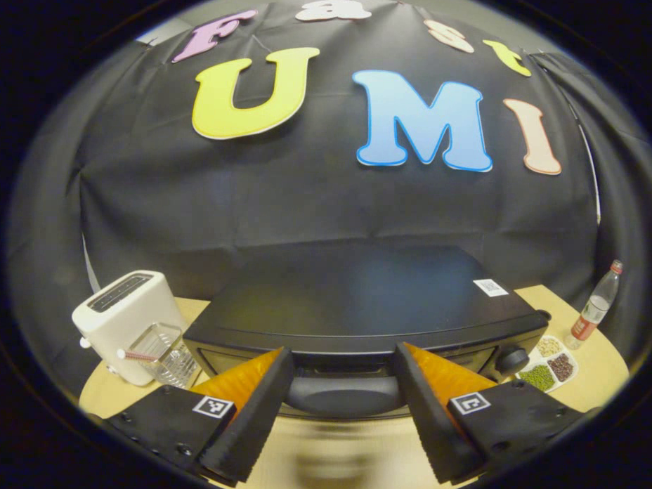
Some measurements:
Operator: By how much does the camera's distance to the spot at pixel (x=466, y=105) exceed its distance to the spot at pixel (x=382, y=336)?
Robot: 20.7 centimetres.
Operator: By how much does the camera's distance to the spot at pixel (x=211, y=282) exceed its distance to the spot at pixel (x=379, y=252)?
Robot: 18.5 centimetres.
Operator: By how much does the camera's distance to the spot at pixel (x=192, y=178) exceed its distance to the spot at pixel (x=238, y=281)?
Robot: 17.2 centimetres.
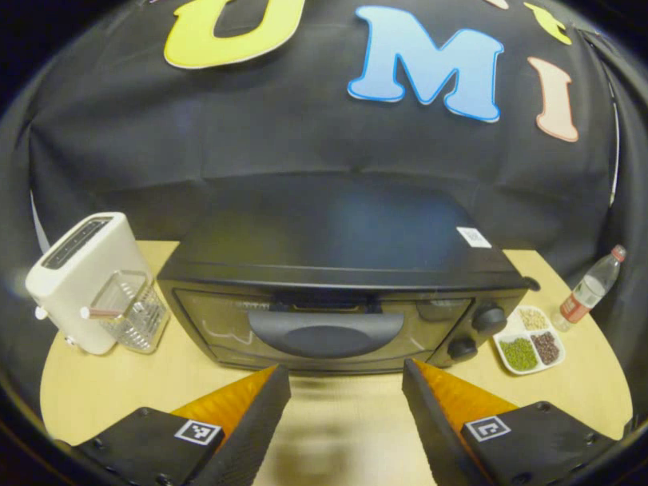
Operator: By how much does the camera's distance to the spot at pixel (x=329, y=165) exceed its distance to the spot at pixel (x=364, y=213)?
Robot: 25.0 centimetres.
Operator: By how much does the camera's distance to the spot at pixel (x=298, y=402) exceed its distance to the spot at pixel (x=291, y=288)?
Robot: 7.2 centimetres.
Operator: By how much does the camera's distance to the spot at pixel (x=505, y=138) exceed its distance to the spot at pixel (x=151, y=291)?
Robot: 11.3 centimetres.
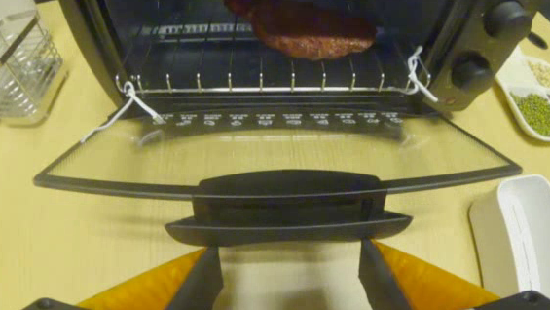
Operator: By how much does the camera's distance to the spot at pixel (x=532, y=102) exceed its distance to the spot at pixel (x=497, y=191)?
Robot: 8.9 centimetres.
Operator: By how much does the camera's distance to the spot at pixel (x=337, y=260) exceed its distance to the spot at pixel (x=211, y=259)?
Robot: 7.2 centimetres.
Operator: By how much does the camera's distance to the spot at pixel (x=383, y=67) exceed its distance to the spot at pixel (x=490, y=256)?
Robot: 6.2 centimetres.
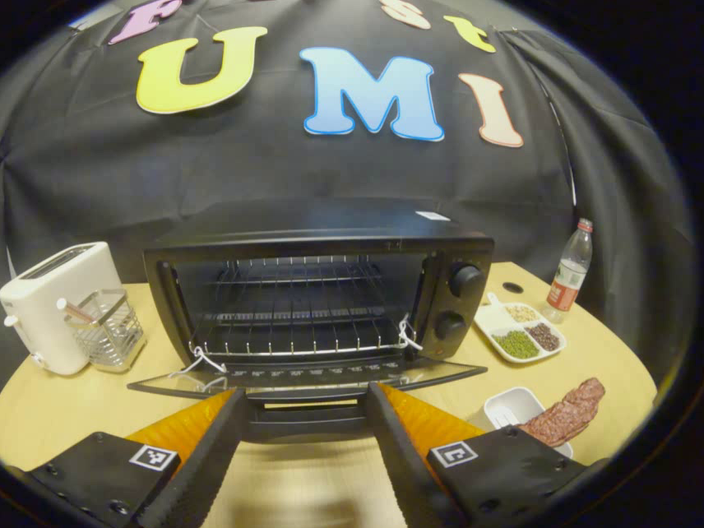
Operator: By how much does the camera's distance to the spot at pixel (x=477, y=329) exceed its distance to the spot at pixel (x=156, y=265)?
Robot: 20.6 centimetres.
Operator: By how much does the camera's distance to the spot at pixel (x=383, y=435) exceed its distance to the spot at pixel (x=415, y=451)?
Robot: 2.7 centimetres.
